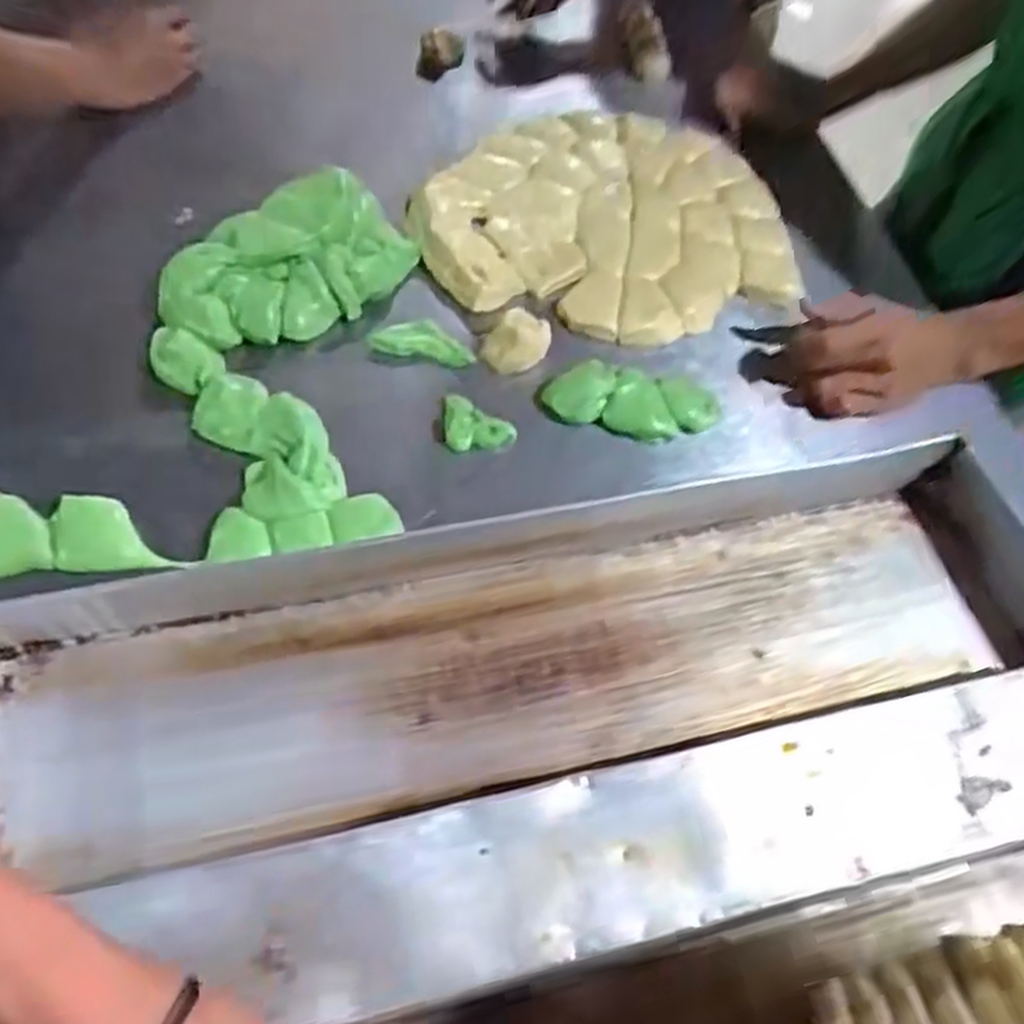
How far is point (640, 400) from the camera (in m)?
0.693
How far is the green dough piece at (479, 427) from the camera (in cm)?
69.8
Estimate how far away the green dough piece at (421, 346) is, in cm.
73.1
